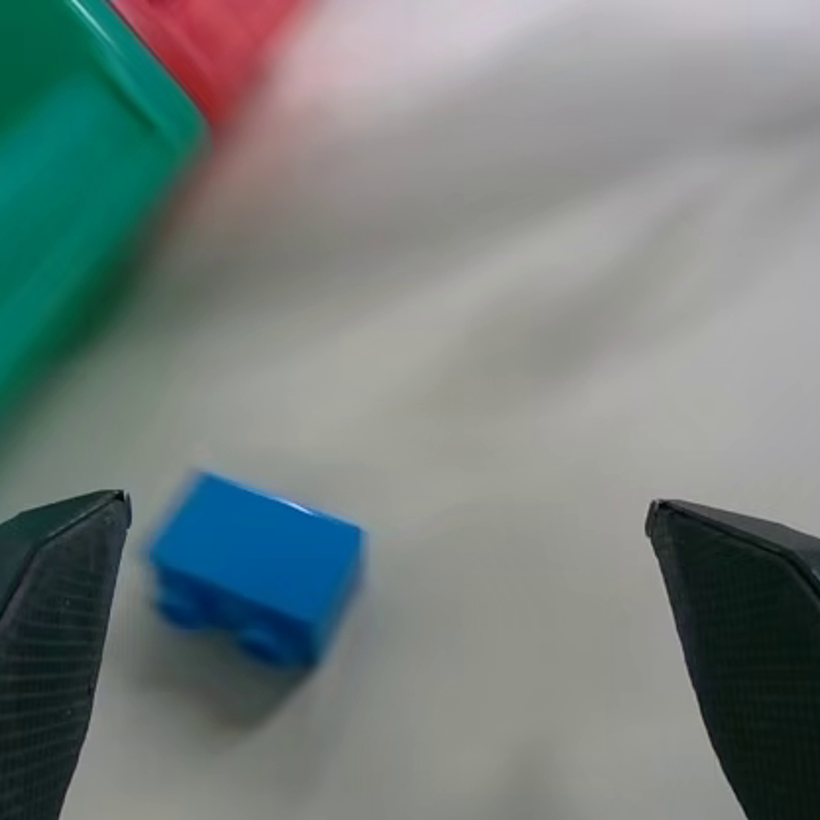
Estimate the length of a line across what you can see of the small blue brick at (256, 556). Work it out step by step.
Physical size ≈ 2.4 cm
Edges: (225, 630), (281, 500)
Size in the image = sqrt((281 - 225)^2 + (630 - 500)^2) = 142 px
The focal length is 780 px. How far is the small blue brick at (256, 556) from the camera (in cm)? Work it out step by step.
Depth = focal length * physical size / size in the image = 780 * 2.4 / 142 = 13.2 cm
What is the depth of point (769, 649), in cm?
7.4
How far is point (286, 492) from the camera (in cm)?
15.3
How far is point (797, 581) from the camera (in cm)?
7.2
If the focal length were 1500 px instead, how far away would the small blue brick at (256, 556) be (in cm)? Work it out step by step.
Depth = focal length * physical size / size in the image = 1500 * 2.4 / 142 = 25.4 cm
